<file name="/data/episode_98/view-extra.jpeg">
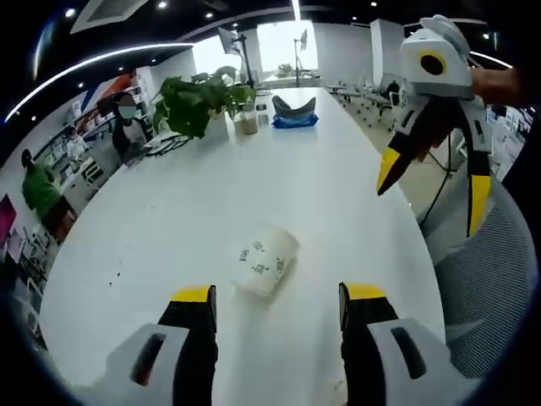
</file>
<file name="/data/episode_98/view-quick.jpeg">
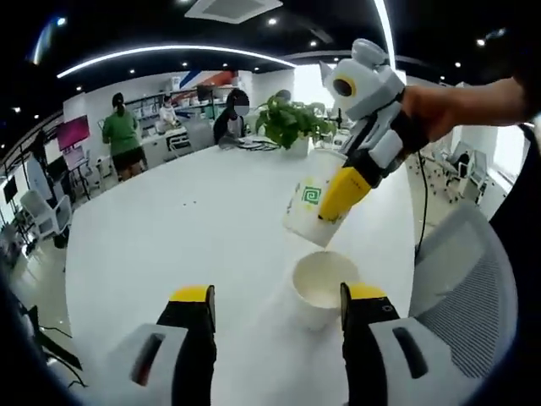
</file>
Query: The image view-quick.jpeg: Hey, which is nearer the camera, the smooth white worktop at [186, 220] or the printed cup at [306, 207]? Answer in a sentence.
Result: The closer one is the printed cup.
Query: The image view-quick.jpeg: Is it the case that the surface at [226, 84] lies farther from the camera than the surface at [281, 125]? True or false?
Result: true
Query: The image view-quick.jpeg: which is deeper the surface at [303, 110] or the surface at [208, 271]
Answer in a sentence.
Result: The farther one is the surface at [303, 110].
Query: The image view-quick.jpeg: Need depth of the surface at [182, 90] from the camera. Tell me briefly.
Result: Maybe 397.8 centimetres.
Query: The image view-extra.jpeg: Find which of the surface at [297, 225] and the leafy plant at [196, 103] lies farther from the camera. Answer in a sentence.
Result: My answer is the leafy plant at [196, 103].
